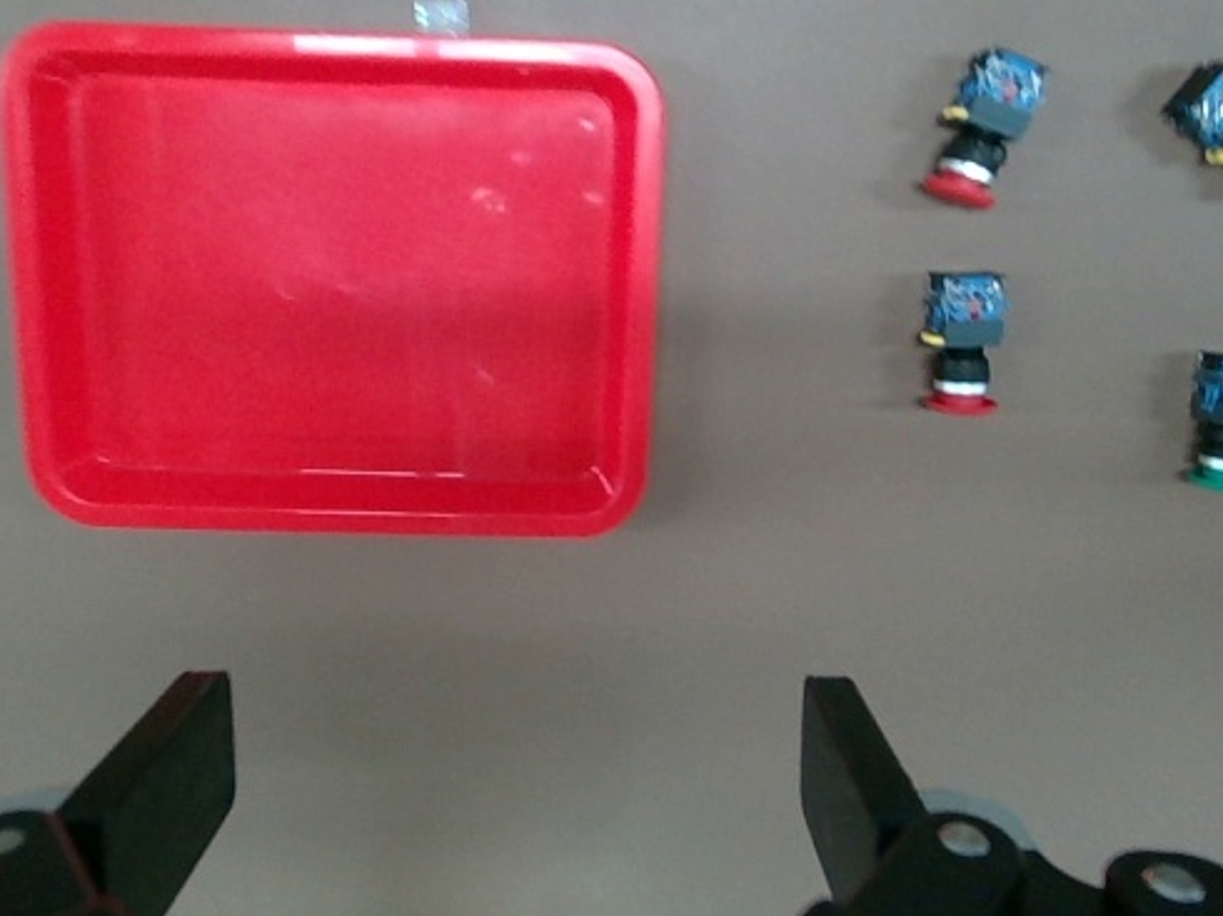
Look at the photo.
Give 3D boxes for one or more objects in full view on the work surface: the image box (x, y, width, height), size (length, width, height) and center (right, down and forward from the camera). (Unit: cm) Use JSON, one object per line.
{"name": "small toy figure", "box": [921, 47, 125, 163], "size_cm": [8.1, 4.1, 3.0], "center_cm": [19.3, -17.3, 49.8]}
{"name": "small toy figure", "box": [918, 272, 88, 145], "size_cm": [7.8, 3.9, 2.9], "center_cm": [19.0, -6.5, 53.7]}

